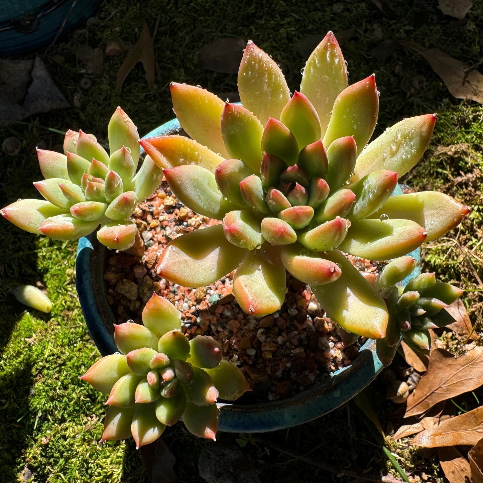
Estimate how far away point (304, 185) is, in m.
0.487
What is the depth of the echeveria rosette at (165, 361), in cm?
50.6
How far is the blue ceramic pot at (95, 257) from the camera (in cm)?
54.7
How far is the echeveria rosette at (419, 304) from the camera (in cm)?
51.1
